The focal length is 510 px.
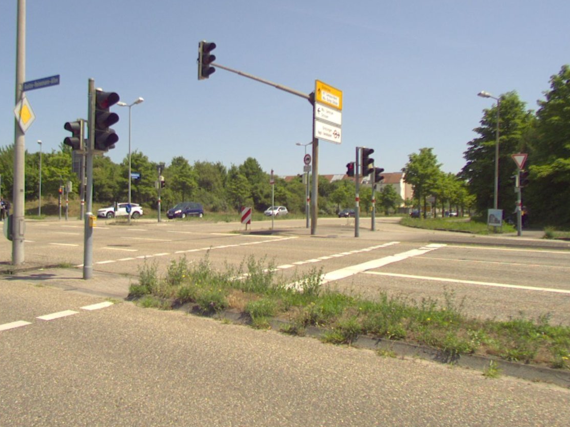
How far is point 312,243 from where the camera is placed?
18.2 metres

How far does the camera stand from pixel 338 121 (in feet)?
76.3

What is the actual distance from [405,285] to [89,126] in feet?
20.9

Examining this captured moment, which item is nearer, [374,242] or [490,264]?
[490,264]

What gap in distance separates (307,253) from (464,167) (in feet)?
113

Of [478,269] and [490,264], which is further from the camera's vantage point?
[490,264]

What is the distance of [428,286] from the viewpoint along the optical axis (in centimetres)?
940

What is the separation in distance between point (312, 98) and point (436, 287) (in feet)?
44.2

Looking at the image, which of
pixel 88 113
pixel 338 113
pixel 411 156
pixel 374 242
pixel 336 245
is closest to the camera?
pixel 88 113

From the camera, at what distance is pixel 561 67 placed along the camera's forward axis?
113 ft

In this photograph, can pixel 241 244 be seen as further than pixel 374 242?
No

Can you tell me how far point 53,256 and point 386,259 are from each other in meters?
8.86

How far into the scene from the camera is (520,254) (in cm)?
1491

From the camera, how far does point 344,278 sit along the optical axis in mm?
10149

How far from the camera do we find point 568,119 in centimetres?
3562

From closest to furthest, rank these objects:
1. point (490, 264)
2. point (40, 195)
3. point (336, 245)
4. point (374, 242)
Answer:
point (490, 264), point (336, 245), point (374, 242), point (40, 195)

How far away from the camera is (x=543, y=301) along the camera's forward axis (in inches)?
322

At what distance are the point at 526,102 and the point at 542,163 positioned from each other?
472 inches

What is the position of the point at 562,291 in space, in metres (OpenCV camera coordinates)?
(4.34, 1.20, 9.09)

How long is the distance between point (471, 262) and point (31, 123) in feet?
35.1

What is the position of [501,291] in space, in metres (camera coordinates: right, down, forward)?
(3.44, 1.23, 9.05)

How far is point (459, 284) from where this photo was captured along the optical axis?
31.4ft

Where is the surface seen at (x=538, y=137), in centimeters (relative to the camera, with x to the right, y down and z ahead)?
(1745, -525, 3920)
